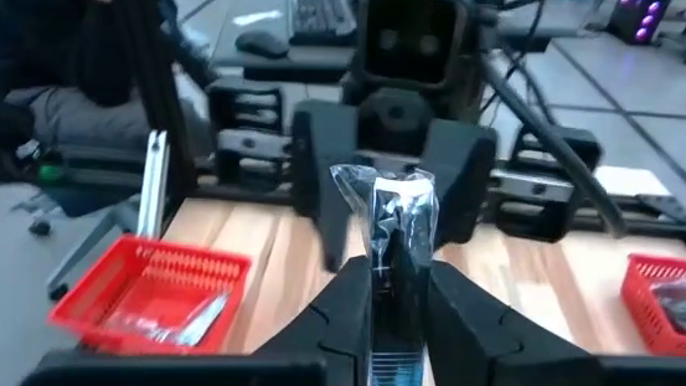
What depth does the camera see the surface at 396,108 at?
A) 27 centimeters
B) 38 centimeters
C) 19 centimeters
D) 53 centimeters
C
What depth does the camera see the surface at 278,145 at?
A) 21 centimeters
B) 37 centimeters
A
What depth does the camera see the surface at 119,232 at?
A) 426 centimeters
B) 161 centimeters
C) 99 centimeters
D) 262 centimeters
B
What depth does the camera see the surface at 76,243 at?
A) 110 centimeters
B) 161 centimeters
B
